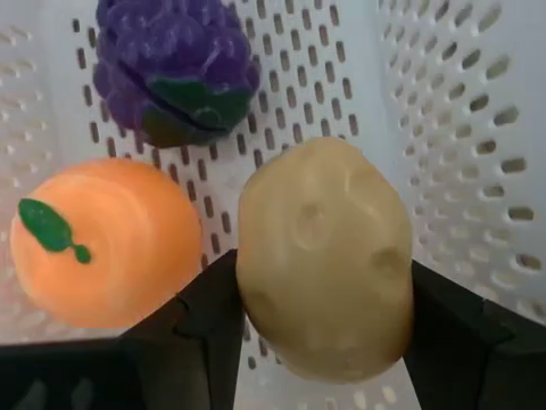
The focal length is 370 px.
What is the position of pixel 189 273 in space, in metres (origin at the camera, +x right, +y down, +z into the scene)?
(-0.025, 0.020, 0.111)

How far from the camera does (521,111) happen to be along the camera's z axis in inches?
2.97

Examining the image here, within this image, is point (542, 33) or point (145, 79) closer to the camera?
point (542, 33)

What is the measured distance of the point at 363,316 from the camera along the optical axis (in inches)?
3.07

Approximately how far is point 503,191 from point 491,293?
0.030m

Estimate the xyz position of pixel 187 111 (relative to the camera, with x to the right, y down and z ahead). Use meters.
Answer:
(-0.025, -0.027, 0.108)

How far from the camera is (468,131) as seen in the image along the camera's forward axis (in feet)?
0.313

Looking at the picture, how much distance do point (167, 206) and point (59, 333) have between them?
0.194 ft

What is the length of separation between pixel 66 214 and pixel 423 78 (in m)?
0.111

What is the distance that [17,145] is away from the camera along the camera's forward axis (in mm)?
122

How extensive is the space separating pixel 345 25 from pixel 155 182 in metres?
0.094

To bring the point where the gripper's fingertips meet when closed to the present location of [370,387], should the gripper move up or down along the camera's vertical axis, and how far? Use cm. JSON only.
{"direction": "down", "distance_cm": 5.0}

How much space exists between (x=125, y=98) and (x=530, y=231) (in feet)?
0.365

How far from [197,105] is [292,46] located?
0.185 ft

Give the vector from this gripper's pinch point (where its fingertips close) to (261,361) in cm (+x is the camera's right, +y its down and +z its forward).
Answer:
(-2.0, 4.1, 3.5)

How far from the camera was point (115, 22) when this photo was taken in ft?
0.345

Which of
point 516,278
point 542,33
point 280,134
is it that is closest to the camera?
point 542,33

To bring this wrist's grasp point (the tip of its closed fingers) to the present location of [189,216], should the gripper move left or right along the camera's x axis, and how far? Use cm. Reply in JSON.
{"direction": "left", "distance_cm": 4.0}

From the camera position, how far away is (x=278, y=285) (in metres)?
0.079

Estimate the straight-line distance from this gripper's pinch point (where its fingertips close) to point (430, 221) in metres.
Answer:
0.044

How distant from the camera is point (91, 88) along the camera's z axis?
142mm

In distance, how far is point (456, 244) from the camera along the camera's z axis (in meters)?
0.112

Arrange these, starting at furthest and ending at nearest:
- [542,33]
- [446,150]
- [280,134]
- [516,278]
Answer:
[280,134]
[446,150]
[516,278]
[542,33]

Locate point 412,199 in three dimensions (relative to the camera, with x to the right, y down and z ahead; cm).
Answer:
(5.1, -0.2, 13.3)

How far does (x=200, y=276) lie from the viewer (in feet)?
0.288

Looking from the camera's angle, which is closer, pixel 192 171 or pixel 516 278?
pixel 516 278

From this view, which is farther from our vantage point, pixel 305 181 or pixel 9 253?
pixel 9 253
